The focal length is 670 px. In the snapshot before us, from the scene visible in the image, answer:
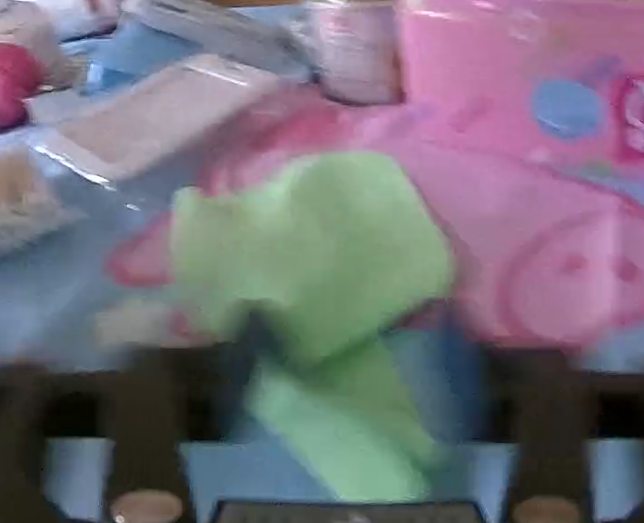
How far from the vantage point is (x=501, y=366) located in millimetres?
89

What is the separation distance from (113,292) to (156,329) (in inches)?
1.24

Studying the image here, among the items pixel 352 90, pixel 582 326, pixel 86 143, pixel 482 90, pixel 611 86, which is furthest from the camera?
pixel 352 90

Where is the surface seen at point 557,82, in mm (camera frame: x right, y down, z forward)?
(84, -62, 224)

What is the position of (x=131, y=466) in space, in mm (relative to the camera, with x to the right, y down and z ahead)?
(-20, 22, 66)

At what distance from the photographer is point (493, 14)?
225mm

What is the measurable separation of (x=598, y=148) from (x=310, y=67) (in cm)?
20.4

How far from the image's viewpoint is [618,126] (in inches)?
8.62

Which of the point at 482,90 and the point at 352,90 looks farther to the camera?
the point at 352,90

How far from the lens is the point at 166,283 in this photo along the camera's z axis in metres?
0.231

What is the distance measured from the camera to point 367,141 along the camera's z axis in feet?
0.946

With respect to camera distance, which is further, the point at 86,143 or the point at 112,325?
the point at 86,143

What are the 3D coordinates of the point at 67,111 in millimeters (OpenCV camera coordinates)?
(-153, -86, 376)

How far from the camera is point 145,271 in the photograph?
239 millimetres

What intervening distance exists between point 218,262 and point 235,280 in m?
0.011

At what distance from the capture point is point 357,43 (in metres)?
0.301

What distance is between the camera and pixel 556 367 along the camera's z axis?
0.087m

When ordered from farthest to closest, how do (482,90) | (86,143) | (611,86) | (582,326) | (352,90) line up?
1. (352,90)
2. (86,143)
3. (482,90)
4. (611,86)
5. (582,326)

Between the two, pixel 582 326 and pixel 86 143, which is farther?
pixel 86 143

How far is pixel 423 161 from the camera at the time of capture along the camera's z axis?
0.878 feet

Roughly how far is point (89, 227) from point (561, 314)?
7.43 inches

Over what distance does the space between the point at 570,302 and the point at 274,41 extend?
0.962 ft

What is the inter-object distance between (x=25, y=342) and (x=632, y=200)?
8.44 inches
